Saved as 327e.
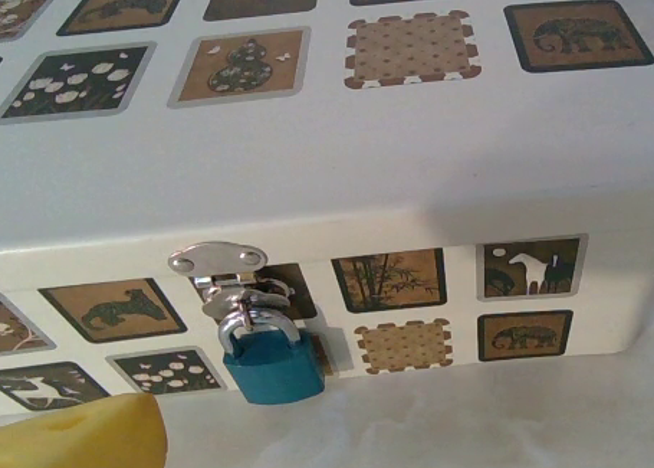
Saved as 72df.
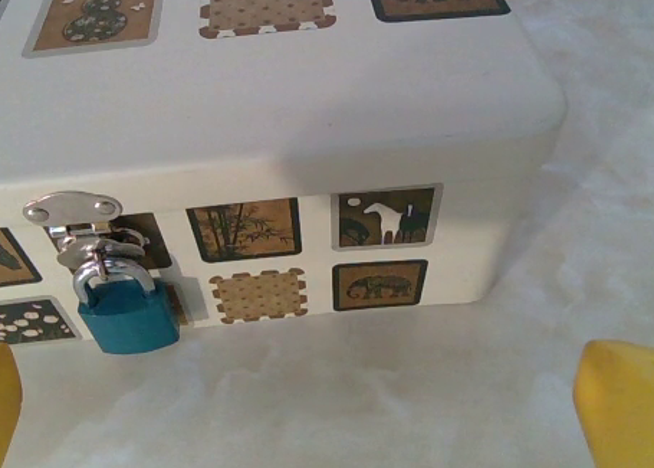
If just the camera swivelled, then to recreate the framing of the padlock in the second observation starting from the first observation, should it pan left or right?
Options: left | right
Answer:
right
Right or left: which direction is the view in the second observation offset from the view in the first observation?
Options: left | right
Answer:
right
